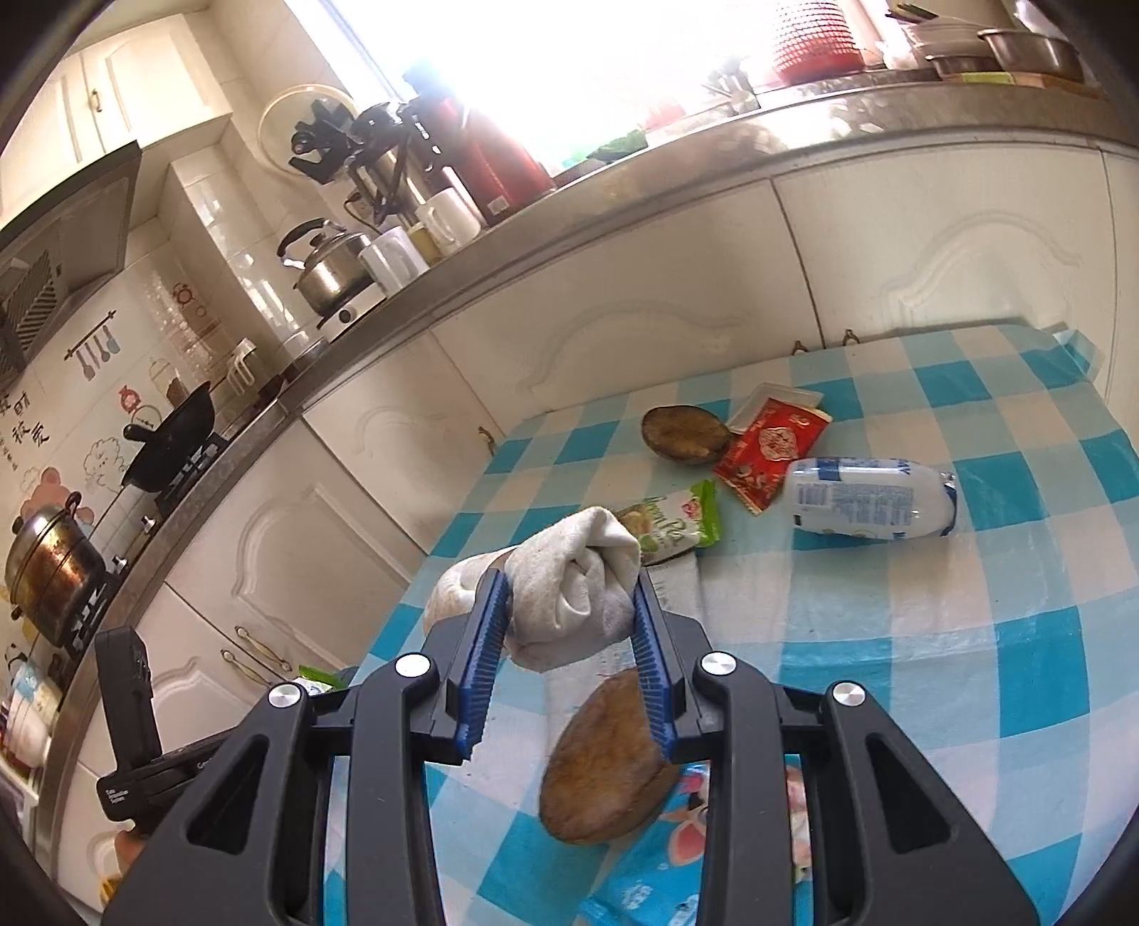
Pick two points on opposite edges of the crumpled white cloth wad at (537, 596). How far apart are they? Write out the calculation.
Actual size ≈ 3.5 cm
Endpoints: (516, 545), (566, 665)
Size in the image = sqrt((566 - 516)^2 + (665 - 545)^2) = 130 px
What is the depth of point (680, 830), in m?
0.122
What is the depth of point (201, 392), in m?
0.665
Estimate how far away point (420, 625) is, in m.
0.330
